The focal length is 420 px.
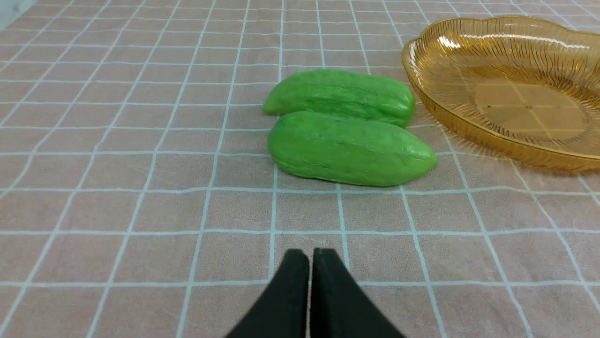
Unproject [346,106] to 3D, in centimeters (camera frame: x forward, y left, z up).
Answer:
(34.7, -3.7, 5.6)

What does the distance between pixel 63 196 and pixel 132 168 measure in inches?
2.01

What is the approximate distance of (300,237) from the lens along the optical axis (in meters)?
0.28

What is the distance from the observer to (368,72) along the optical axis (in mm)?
446

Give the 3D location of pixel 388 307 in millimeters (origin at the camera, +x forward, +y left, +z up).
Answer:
(243, -50, -76)

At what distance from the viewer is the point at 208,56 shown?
0.47 m

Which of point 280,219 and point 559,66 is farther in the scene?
point 559,66

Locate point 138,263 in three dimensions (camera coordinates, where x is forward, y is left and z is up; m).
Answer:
(0.262, 0.101, -0.055)

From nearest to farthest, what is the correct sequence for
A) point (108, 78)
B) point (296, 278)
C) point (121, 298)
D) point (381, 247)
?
point (296, 278), point (121, 298), point (381, 247), point (108, 78)

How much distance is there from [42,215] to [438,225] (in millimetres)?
270

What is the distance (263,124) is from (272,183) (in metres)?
0.08

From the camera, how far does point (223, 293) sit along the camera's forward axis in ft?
0.81

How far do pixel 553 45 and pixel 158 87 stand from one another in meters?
0.41

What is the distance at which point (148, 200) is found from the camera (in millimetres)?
302

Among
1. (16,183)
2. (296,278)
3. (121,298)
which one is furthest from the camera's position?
(16,183)

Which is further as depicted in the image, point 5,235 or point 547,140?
point 547,140

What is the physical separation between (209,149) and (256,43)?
19.9cm

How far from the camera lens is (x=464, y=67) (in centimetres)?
44.5

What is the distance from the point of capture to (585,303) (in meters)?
0.25

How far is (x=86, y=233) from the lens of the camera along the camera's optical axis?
27.8 centimetres

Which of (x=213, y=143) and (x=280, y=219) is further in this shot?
(x=213, y=143)

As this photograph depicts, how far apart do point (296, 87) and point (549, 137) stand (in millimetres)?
223

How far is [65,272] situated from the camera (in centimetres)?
25.6
